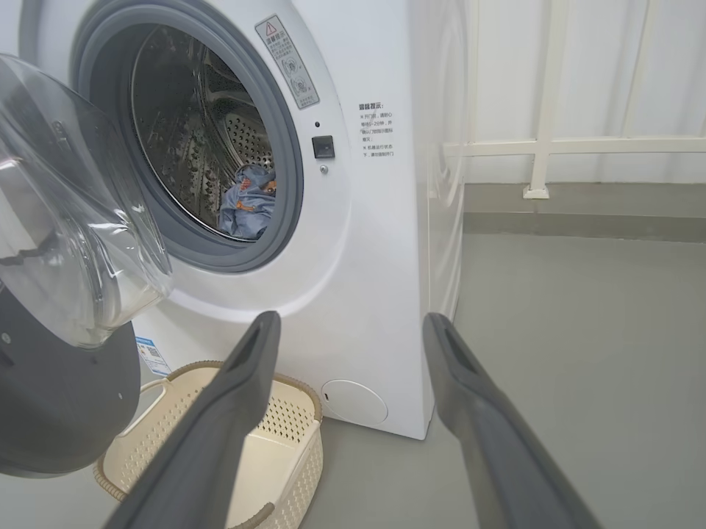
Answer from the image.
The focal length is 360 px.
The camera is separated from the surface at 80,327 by 305 mm.
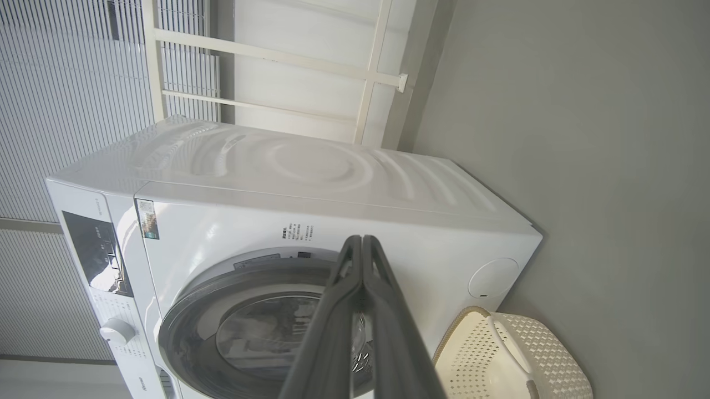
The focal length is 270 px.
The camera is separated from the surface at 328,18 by 1087 mm.
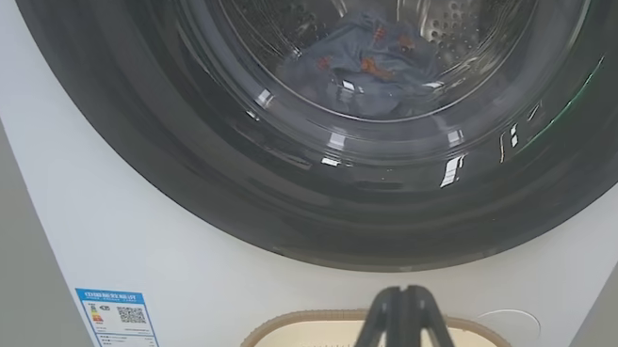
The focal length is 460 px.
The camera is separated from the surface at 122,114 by 401 mm.
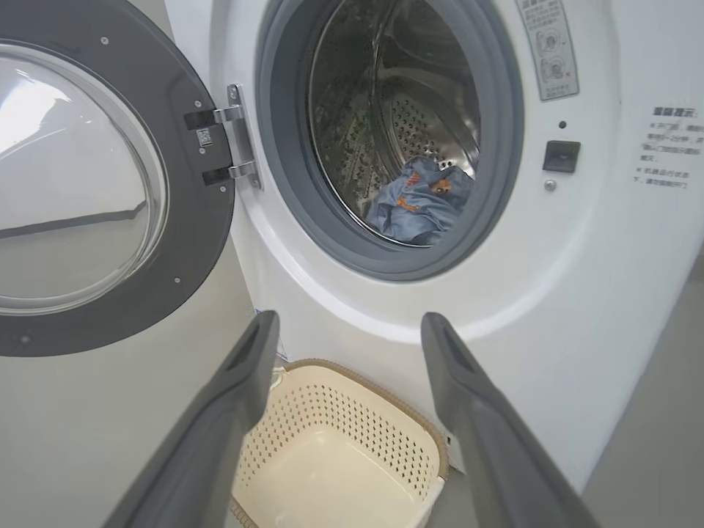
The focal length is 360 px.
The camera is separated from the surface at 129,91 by 414 mm.
